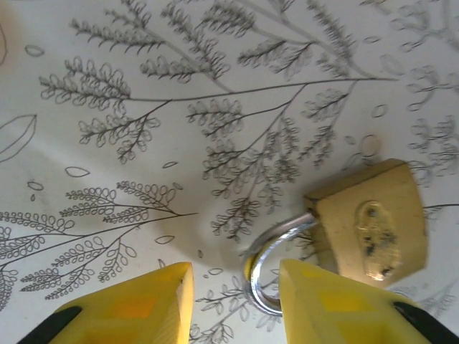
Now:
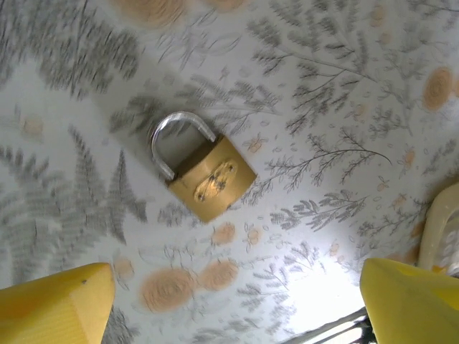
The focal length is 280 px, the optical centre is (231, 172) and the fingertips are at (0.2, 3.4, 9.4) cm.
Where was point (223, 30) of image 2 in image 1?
out of view
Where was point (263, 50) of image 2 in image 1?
[99, 117]
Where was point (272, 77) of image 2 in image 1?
[143, 155]
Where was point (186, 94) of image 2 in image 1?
out of view
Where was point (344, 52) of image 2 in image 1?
[291, 52]
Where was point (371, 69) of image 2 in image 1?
[370, 60]
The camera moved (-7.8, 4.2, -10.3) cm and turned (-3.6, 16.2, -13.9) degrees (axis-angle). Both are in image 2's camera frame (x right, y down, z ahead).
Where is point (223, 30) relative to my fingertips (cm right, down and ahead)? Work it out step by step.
Match in image 1: out of view, so can't triangulate
Depth by eye ~ 16.0 cm
Right of the camera = (x - centre x) * depth / focal length = (223 - 231) * 16.0 / 280 = -0.5 cm
Down from the camera = (y - centre y) * depth / focal length = (30 - 172) * 16.0 / 280 = -8.1 cm
From the fingertips = (right, down, depth) - fingertips = (-0.5, -8.1, 16.0) - (0.2, 3.4, 9.4) = (-0.7, -11.5, 6.6) cm
Between the fingers? no
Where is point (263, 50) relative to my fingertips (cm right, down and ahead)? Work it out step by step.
Match in image 1: (99, 117)
Lens distortion: small
With the camera's turn undone = (99, 117) rotated by (3.6, -16.2, 13.9) degrees = (6, 38)
Disparity in x = 6 - 263 = -257 px
Pixels from centre = 6 - 231 = -225 px
Depth = (focal length * move right - pixels from centre * move ahead) / disparity = (280 * (-7.8) - (-225) * (-10.3)) / (-257) = (-2184 - 2317.5) / (-257) = -4501.5 / (-257) = 17.5 cm
Right of the camera = (x - centre x) * depth / focal length = (263 - 231) * 17.5 / 280 = 2.0 cm
Down from the camera = (y - centre y) * depth / focal length = (50 - 172) * 17.5 / 280 = -7.6 cm
From the fingertips = (right, down, depth) - fingertips = (2.0, -7.6, 17.5) - (0.2, 3.4, 9.4) = (1.8, -11.0, 8.1) cm
Between the fingers? no
